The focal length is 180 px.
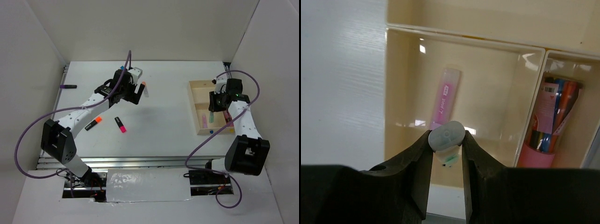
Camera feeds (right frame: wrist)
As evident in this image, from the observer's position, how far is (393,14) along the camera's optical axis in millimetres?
172

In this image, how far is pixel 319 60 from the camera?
0.812 feet

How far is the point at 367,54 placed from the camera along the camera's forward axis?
24.3cm

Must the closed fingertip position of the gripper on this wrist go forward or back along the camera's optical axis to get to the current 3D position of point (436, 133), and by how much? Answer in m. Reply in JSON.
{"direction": "back", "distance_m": 0.023}

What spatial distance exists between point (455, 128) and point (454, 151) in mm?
20

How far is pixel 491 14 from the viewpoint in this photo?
22.1 cm

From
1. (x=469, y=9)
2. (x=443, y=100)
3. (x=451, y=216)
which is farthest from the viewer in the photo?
(x=451, y=216)

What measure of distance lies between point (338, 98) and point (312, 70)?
0.05 metres

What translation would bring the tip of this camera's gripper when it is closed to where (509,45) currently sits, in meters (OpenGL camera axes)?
(0.057, 0.079, -0.019)

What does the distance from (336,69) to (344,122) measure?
0.252 feet

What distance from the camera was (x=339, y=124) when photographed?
0.899ft

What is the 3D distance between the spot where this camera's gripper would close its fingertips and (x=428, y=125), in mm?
122

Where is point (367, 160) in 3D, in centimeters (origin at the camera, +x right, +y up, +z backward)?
(-13.9, -8.0, -29.1)

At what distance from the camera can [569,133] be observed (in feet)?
0.73

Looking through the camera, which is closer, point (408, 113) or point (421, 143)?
point (421, 143)

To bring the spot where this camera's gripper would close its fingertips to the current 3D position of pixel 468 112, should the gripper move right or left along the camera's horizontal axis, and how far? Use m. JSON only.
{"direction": "right", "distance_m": 0.025}

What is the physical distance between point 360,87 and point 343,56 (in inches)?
1.80

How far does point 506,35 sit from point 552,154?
160 mm

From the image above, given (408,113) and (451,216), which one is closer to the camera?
(408,113)

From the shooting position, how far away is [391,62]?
184 mm

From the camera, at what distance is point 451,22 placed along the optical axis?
225 millimetres

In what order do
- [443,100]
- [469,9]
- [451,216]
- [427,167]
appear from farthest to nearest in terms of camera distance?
[451,216] > [443,100] > [469,9] > [427,167]

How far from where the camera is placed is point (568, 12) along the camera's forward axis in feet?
0.71

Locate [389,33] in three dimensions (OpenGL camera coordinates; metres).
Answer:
(-0.061, 0.072, -0.170)

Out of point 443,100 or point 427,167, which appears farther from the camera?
point 443,100

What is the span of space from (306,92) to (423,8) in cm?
20.4

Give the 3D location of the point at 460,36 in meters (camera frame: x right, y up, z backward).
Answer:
(0.005, 0.068, -0.167)
